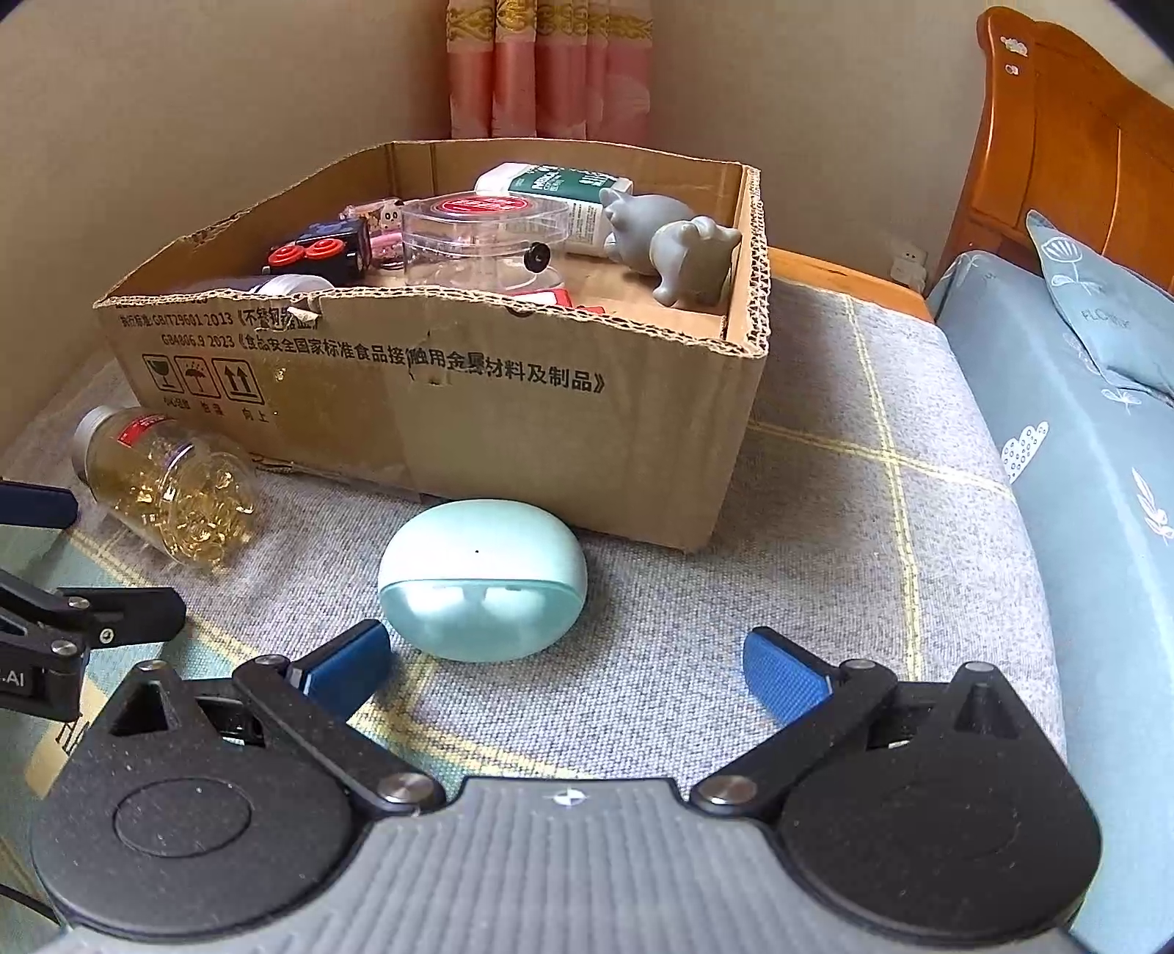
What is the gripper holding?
Nothing
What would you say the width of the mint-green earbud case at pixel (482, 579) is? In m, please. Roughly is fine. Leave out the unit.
0.06
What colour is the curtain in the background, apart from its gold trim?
Pink
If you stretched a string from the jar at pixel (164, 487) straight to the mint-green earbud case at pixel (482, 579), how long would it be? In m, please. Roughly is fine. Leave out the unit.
0.12
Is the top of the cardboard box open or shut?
Open
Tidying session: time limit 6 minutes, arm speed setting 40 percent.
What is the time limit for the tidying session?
The time limit is 6 minutes.
